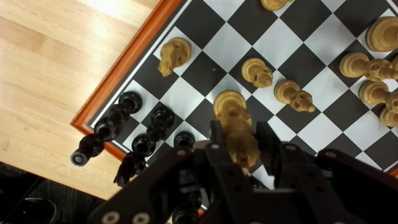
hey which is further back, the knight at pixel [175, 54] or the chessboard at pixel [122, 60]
The chessboard is deeper.

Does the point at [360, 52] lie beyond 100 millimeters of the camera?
yep

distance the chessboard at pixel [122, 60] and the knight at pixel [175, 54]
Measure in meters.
0.104 meters or so.

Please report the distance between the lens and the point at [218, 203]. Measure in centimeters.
Its depth is about 8.7 centimeters.

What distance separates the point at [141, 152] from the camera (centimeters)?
Around 25.8 centimeters.

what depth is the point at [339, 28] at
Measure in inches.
Approximately 9.6 inches.

